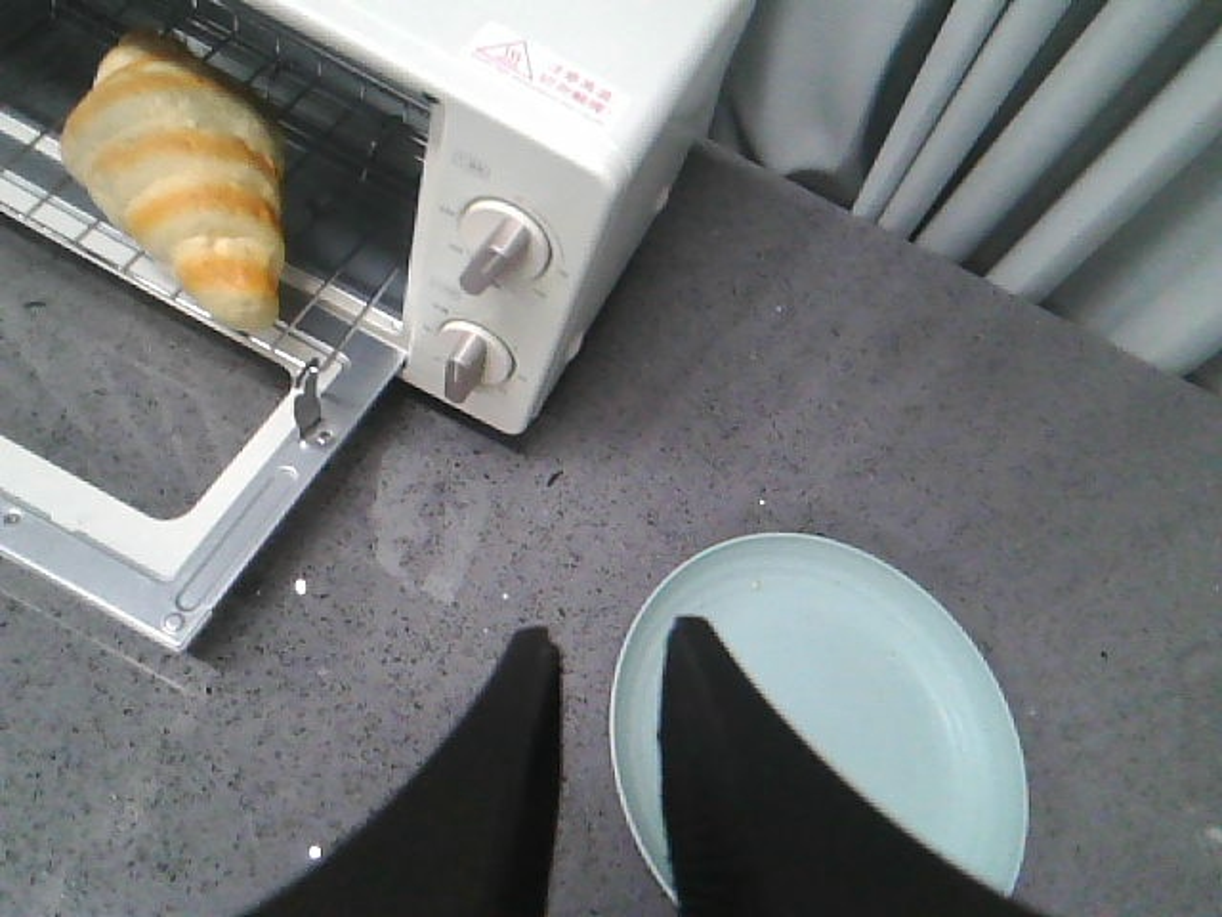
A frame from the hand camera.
Prompt: What gripper opening do I need for the bread located at (x=167, y=144)? (in cm) Format: JSON
Response: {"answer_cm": 10.0}

Prompt: What's the camera depth reading for the bread located at (x=167, y=144)? (in cm) Format: JSON
Response: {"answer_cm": 36.7}

